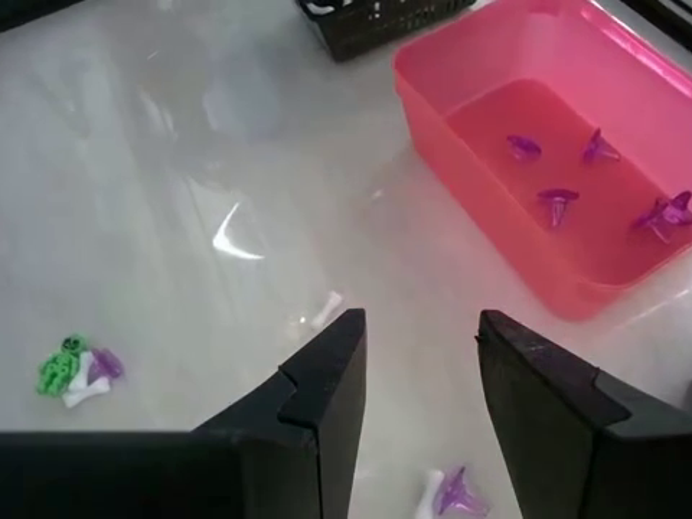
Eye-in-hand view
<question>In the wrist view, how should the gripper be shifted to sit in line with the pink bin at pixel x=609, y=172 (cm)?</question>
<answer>12.7 cm to the right; 0.2 cm up</answer>
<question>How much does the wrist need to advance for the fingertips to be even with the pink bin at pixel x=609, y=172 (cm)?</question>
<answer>around 19.8 cm</answer>
